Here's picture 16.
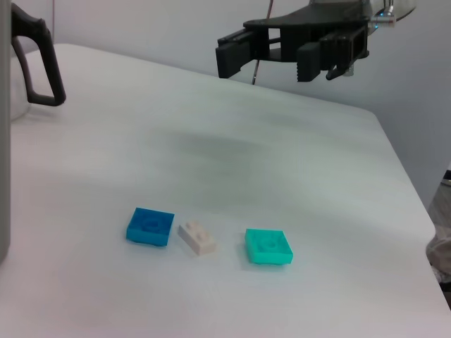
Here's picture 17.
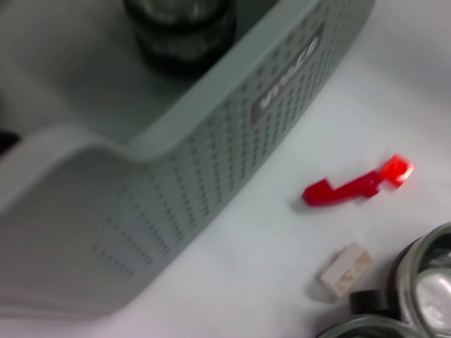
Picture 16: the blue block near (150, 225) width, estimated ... 0.031 m.
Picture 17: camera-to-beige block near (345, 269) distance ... 0.255 m.
